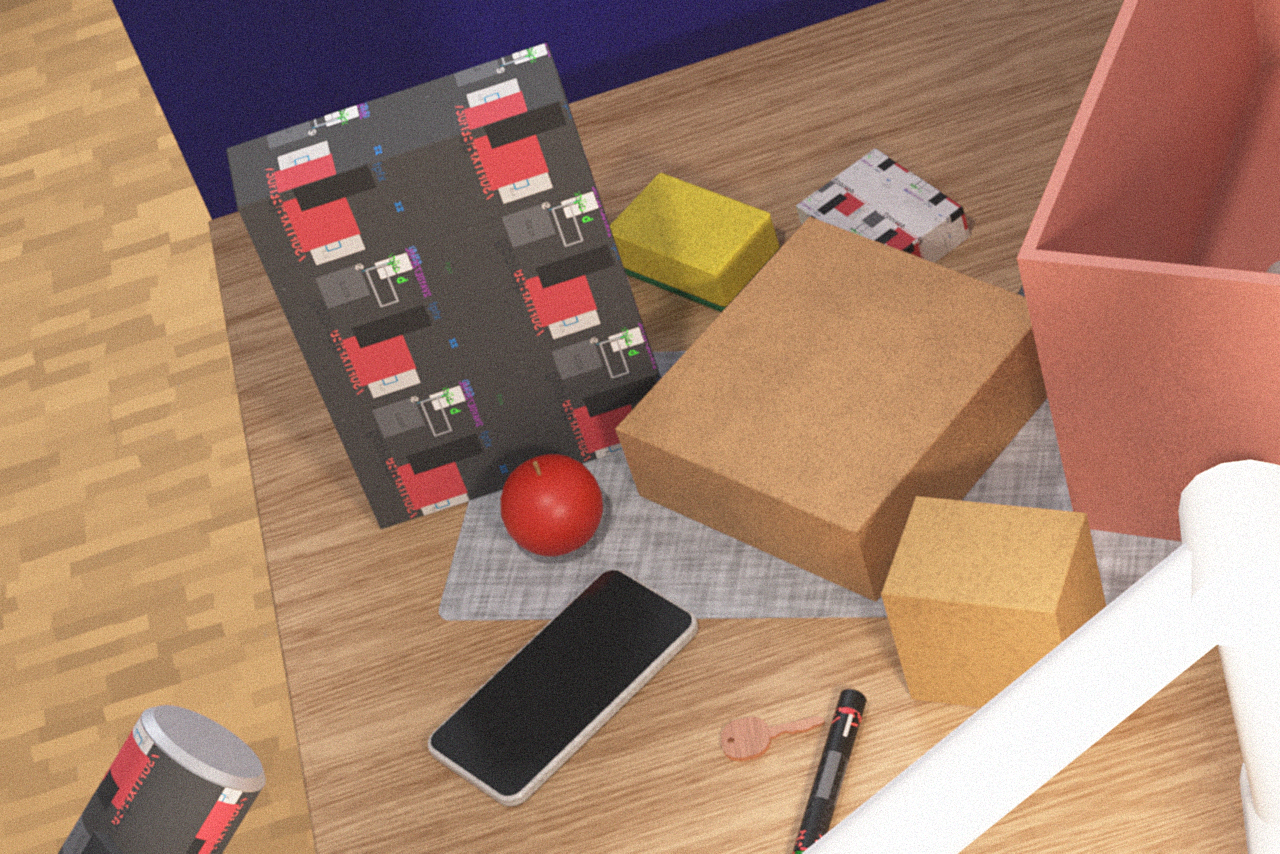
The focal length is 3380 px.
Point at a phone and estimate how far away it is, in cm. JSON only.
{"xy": [562, 686], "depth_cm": 194.0}
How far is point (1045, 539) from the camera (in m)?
1.815
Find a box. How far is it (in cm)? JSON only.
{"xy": [889, 208], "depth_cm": 211.8}
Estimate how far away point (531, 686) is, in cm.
194.5
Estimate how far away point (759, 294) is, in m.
2.041
